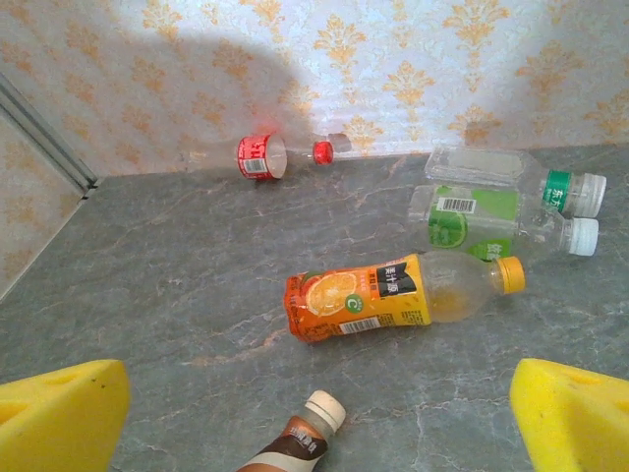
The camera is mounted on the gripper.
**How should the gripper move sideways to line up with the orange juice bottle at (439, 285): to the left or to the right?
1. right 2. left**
1

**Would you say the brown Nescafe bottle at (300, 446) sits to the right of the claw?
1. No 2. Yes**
1

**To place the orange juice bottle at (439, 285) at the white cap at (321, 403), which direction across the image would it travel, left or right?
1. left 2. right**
1

